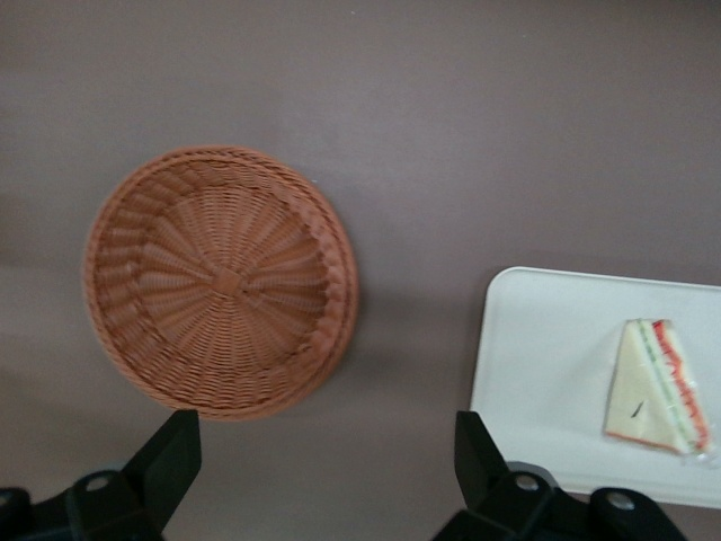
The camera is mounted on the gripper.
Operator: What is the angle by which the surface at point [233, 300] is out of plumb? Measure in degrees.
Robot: 88
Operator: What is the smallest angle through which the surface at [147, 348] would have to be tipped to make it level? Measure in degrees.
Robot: 56
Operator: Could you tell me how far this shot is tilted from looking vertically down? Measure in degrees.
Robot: 8
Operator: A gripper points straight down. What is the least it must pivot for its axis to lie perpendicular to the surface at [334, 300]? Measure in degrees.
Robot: 56
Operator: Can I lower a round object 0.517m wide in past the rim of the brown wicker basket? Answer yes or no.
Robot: no
